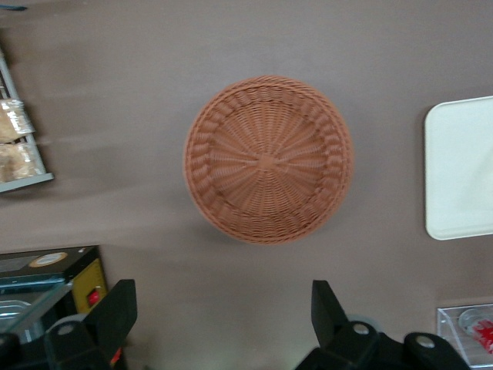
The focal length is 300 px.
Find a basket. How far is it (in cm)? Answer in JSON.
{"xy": [267, 165], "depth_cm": 56.2}
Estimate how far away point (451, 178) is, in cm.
57.0
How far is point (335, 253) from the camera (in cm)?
61.2
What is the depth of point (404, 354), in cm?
9.7
